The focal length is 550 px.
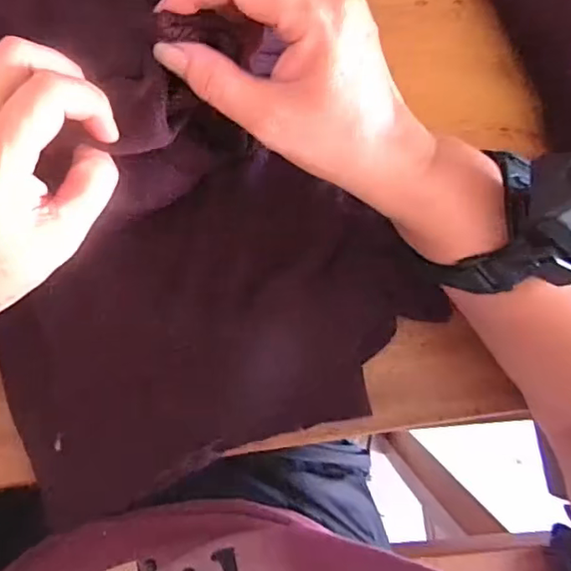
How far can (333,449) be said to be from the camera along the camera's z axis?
20.15 inches

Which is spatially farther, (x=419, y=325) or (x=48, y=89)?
(x=419, y=325)

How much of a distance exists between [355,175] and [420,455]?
2.570ft

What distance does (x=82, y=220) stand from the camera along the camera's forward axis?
22.4 centimetres

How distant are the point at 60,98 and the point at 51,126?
1.2 cm

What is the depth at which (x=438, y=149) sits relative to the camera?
246 millimetres

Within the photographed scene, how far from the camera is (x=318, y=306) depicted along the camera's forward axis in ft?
1.124

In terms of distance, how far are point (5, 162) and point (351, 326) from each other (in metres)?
0.218

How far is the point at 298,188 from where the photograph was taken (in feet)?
1.087

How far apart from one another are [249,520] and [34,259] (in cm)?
22.3

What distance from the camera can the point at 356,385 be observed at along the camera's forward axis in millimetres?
339

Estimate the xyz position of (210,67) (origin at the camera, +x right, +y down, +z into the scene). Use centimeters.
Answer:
(-3.0, -9.0, 21.3)

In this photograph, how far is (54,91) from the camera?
0.605 ft

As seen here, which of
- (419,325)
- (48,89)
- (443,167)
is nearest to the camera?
(48,89)

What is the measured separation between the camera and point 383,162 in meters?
0.233

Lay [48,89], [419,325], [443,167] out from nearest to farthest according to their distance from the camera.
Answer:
[48,89], [443,167], [419,325]

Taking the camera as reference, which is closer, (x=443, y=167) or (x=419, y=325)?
(x=443, y=167)

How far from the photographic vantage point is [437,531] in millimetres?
837

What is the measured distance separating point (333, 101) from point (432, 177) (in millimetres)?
57

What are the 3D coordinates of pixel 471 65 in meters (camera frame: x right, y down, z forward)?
(0.127, -0.157, 0.396)

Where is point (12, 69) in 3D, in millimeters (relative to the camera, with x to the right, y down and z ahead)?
(-103, -82, 185)

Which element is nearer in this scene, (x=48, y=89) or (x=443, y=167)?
(x=48, y=89)

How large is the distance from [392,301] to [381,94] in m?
0.148
